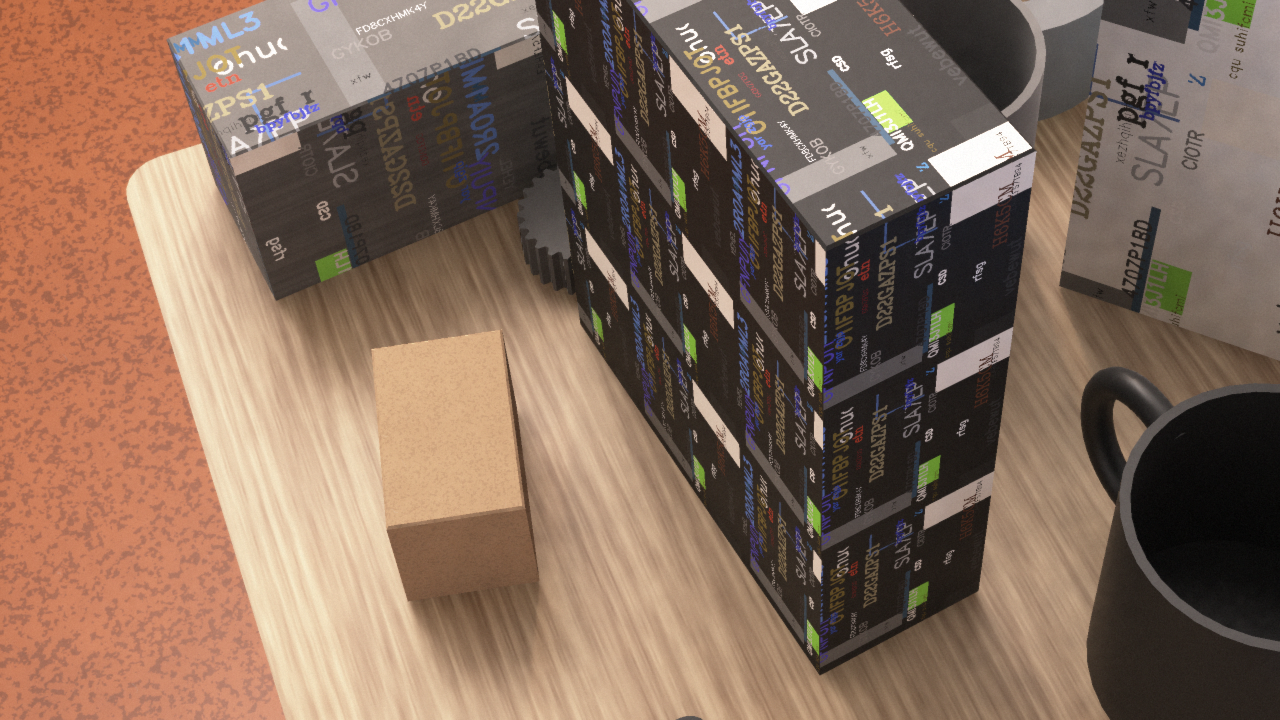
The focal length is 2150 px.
Distance (the box near (365,123), the mug near (1195,547))	12 inches.
camera range to the mug near (1195,547)	27 inches.
the spot at (763,577) distance from lens	26 inches.
